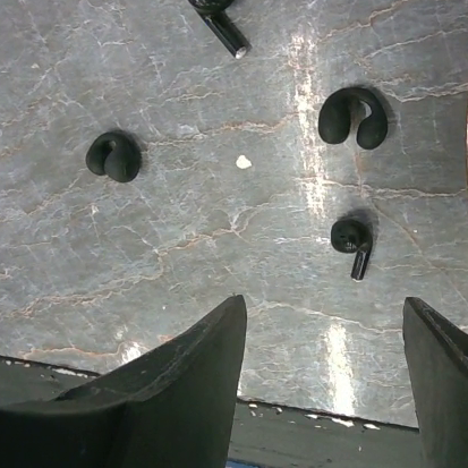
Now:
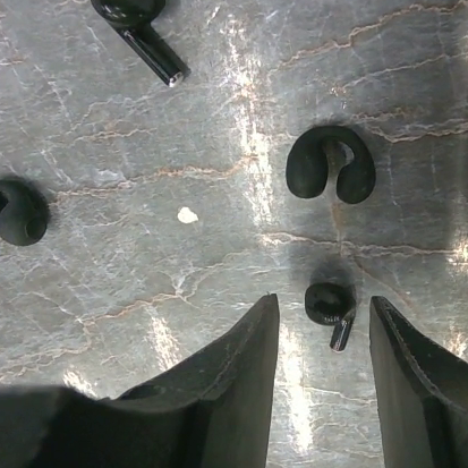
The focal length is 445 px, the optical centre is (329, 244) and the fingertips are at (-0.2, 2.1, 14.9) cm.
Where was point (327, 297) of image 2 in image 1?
[348, 230]
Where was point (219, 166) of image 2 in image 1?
[269, 121]
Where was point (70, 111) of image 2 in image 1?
[163, 79]
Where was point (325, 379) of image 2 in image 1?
[347, 308]
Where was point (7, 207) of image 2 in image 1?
[113, 152]
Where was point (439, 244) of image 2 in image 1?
[440, 188]
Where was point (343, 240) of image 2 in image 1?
[363, 184]
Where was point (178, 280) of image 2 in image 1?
[233, 217]
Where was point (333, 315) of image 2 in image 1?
[352, 244]
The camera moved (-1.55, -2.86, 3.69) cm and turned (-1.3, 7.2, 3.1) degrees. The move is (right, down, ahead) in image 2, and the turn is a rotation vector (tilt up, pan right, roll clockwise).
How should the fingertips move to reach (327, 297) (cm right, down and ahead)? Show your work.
In image 1: (348, 230)
Lens distortion: small
Without the rotation = (348, 230) rotated by (1.3, -7.2, -3.1) degrees = (291, 220)
Parallax in y = 220 - 297 = -77 px
Pixels from centre = 220 - 244 = -24 px
Depth = (focal length * move down - pixels from centre * move ahead) / parallax = (445 * (-2.86) - (-24) * 3.69) / (-77) = (-1272.7 - (-88.56)) / (-77) = -1184.14 / (-77) = 15.4 cm
Right of the camera = (x - centre x) * depth / focal length = (327 - 329) * 15.4 / 445 = -0.1 cm
Down from the camera = (y - centre y) * depth / focal length = (297 - 244) * 15.4 / 445 = 1.8 cm
From the fingertips = (right, down, depth) - fingertips = (-0.1, 1.8, 15.4) - (-0.2, 2.1, 14.9) = (0.1, -0.3, 0.5) cm
If I closed now, would that point be between the fingertips? yes
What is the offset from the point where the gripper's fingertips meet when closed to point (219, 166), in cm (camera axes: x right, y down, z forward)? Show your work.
In image 1: (269, 121)
Lens distortion: small
Without the rotation = (269, 121) rotated by (1.3, -7.2, -3.1) degrees = (203, 112)
Parallax in y = 112 - 166 = -54 px
Pixels from centre = 112 - 244 = -132 px
Depth = (focal length * move down - pixels from centre * move ahead) / parallax = (445 * (-2.86) - (-132) * 3.69) / (-54) = (-1272.7 - (-487.08)) / (-54) = -785.62 / (-54) = 14.5 cm
Right of the camera = (x - centre x) * depth / focal length = (219 - 329) * 14.5 / 445 = -3.6 cm
Down from the camera = (y - centre y) * depth / focal length = (166 - 244) * 14.5 / 445 = -2.5 cm
From the fingertips = (right, down, depth) - fingertips = (-3.6, -2.5, 14.5) - (-0.2, 2.1, 14.9) = (-3.4, -4.6, -0.4) cm
If I closed now, would that point be between the fingertips? no
